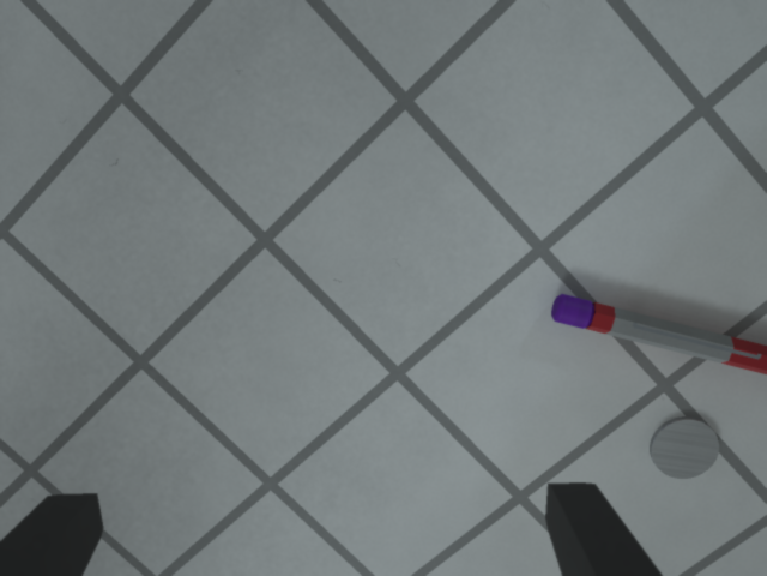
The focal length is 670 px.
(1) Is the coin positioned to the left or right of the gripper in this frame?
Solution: Right
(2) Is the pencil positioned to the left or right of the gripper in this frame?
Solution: Right
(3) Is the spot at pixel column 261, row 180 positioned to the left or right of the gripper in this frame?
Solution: Left
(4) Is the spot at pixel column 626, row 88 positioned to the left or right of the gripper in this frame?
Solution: Right
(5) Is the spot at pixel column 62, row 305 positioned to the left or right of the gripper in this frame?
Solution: Left
